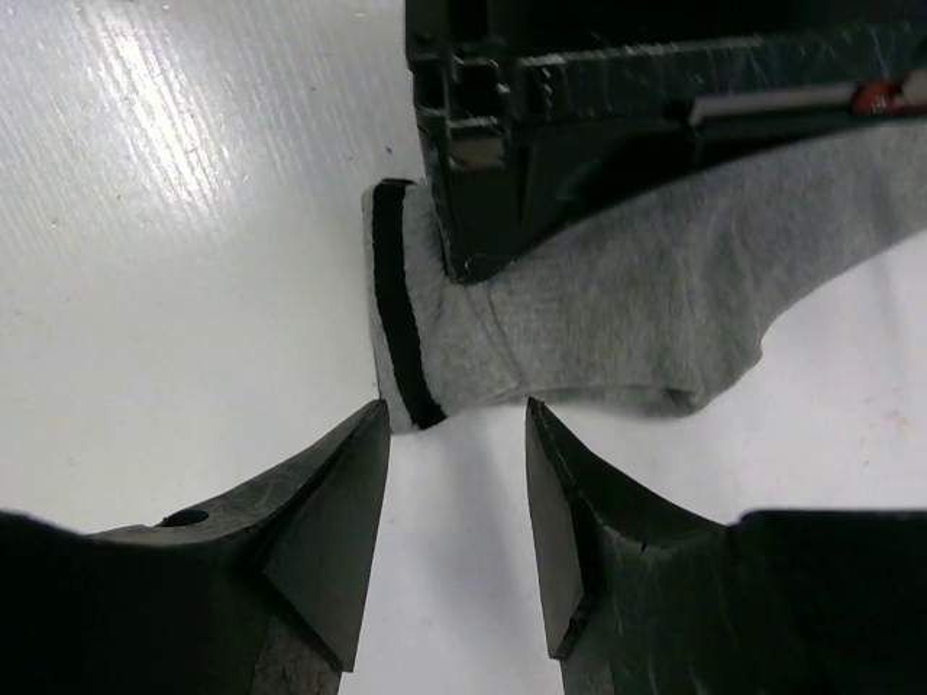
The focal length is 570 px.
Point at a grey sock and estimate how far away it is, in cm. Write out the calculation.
Pixel: (645, 307)
Edges: (371, 316), (861, 261)
Span in pixels = √((861 − 371)² + (316 − 261)²) = 493 px
Real span ≈ 19.4 cm
Distance from the camera = focal length × real span / span in pixels = 570 × 19.4 / 493 = 22.4 cm
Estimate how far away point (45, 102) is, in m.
0.176
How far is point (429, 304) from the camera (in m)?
0.201
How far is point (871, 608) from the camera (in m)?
0.030
